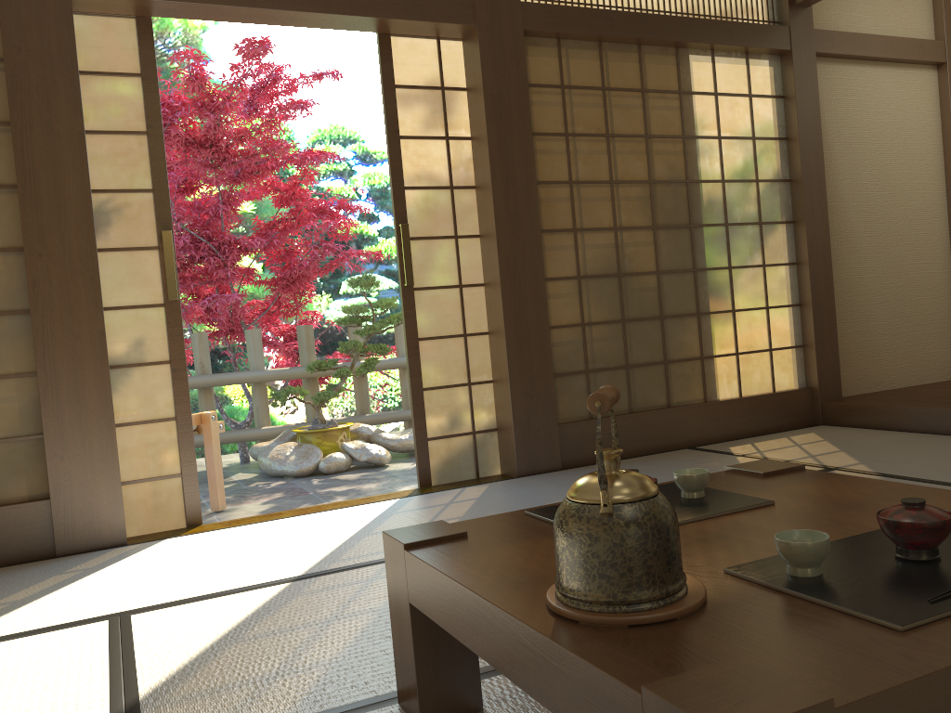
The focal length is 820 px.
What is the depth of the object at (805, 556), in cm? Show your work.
Edge pixels: (775, 544), (829, 544)
True size ≈ 7.8 cm
Size in pixels = 829 - 775 = 54 px
Depth = focal length · true size / size in pixels = 820 · 7.8 / 54 = 118.4 cm
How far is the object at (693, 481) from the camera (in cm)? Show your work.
Edge pixels: (674, 478), (709, 478)
True size ≈ 7.3 cm
Size in pixels = 709 - 674 = 35 px
Depth = focal length · true size / size in pixels = 820 · 7.3 / 35 = 171.0 cm
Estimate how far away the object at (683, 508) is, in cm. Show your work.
Edge pixels: (543, 505), (768, 505)
True size ≈ 45.7 cm
Size in pixels = 768 - 543 = 225 px
Depth = focal length · true size / size in pixels = 820 · 45.7 / 225 = 166.6 cm
